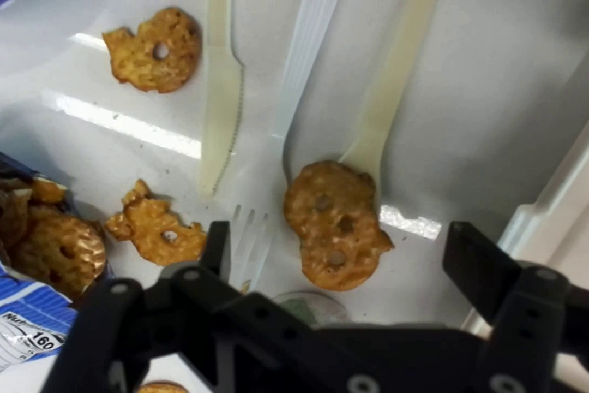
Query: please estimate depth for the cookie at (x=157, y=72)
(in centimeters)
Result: Approximately 17.4 cm.
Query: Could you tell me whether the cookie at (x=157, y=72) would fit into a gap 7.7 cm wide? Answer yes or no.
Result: Yes.
